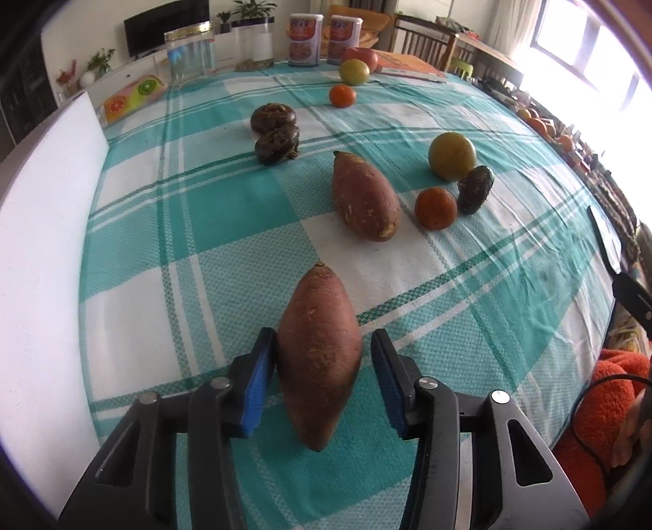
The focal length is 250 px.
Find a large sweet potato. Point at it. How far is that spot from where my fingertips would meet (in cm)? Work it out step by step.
Where the fingertips would meet: pixel (322, 335), depth ≈ 13.1 cm
Large sweet potato: pixel (320, 341), depth ≈ 9.7 cm
Forward = object depth − fingertip depth = 9.7 − 13.1 = -3.4 cm
Right of the fingertips ≈ -0.1 cm
Down from the fingertips ≈ -0.7 cm
Total distance = √(forward² + right² + down²) = √((-3.4)² + (-0.1)² + (-0.7)²) = 3.5 cm
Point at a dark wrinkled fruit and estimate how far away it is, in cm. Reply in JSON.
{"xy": [277, 146], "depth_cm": 18.1}
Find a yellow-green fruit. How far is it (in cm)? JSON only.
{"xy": [451, 153], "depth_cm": 18.6}
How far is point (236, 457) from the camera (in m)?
0.096
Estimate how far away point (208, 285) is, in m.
0.142
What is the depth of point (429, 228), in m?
0.175
